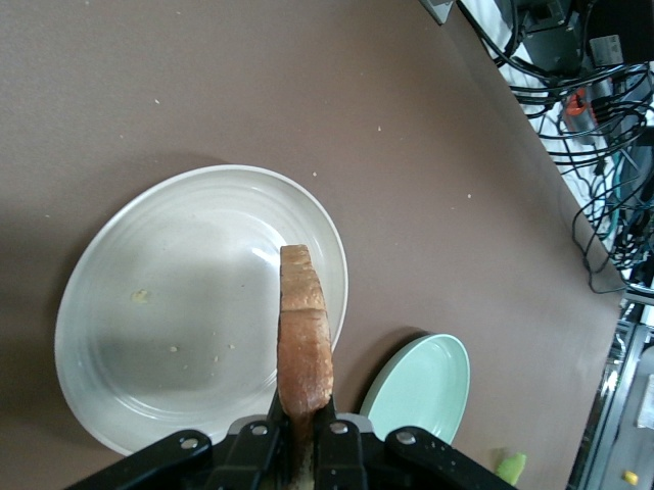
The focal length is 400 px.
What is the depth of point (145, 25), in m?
0.219
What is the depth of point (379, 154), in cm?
36.4
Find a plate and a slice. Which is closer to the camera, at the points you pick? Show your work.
Plate: pixel (123, 336), depth ~ 23.8 cm
Slice: pixel (304, 336), depth ~ 12.9 cm
Comparison: 12.9 < 23.8
Closer: slice
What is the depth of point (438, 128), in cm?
41.5
